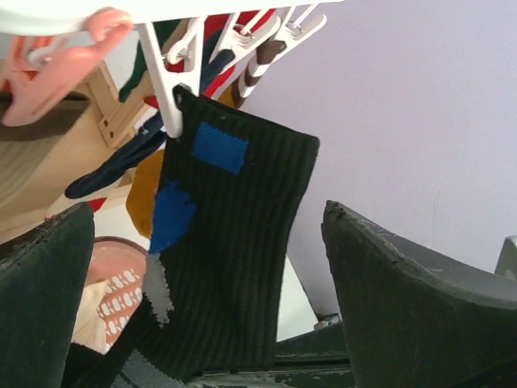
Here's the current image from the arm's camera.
If you convert top-origin pixel y to y-up coordinates using y' = height - y, which has the smaller y', the black sock at (238, 159) or the white clip at (166, 80)?
the black sock
Going by the picture, should the white clip at (166, 80) be shifted left or right to make it less off-centre?
right
Does a band rising from the image's bottom edge touch the black sock at (238, 159) before it touches the white clip at (166, 80)?
yes
